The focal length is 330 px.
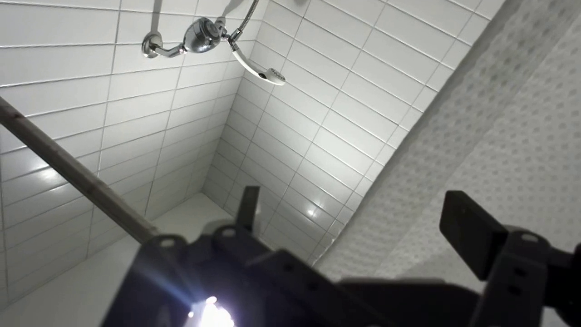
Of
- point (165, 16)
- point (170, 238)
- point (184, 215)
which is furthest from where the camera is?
point (184, 215)

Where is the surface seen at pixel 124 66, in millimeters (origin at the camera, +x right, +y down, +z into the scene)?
(-396, -232, 793)

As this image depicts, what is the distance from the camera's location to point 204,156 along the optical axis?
142.4 centimetres

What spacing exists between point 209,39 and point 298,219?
0.878 metres

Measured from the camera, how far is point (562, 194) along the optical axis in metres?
0.207

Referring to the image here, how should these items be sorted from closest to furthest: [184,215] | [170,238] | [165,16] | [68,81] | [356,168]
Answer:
[170,238], [68,81], [165,16], [356,168], [184,215]

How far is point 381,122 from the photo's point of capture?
3.672ft

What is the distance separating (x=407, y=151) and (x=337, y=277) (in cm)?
12.6

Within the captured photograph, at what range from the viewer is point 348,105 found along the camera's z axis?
3.770ft

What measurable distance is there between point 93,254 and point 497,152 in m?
1.284

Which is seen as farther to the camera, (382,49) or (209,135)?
(209,135)

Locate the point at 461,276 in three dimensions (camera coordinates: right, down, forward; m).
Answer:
(0.132, 0.087, 0.257)

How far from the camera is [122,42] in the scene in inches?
29.49

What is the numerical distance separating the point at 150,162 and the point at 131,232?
0.796 meters

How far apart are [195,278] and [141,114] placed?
933 millimetres

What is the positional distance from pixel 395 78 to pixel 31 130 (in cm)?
94.1

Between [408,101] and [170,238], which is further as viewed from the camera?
[408,101]

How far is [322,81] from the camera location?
1164 mm

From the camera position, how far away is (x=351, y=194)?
4.135 feet

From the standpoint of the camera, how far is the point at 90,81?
0.737m

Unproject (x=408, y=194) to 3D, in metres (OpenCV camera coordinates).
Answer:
(0.076, 0.020, 0.215)

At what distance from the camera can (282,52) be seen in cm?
119.5

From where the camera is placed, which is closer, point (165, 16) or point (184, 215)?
point (165, 16)
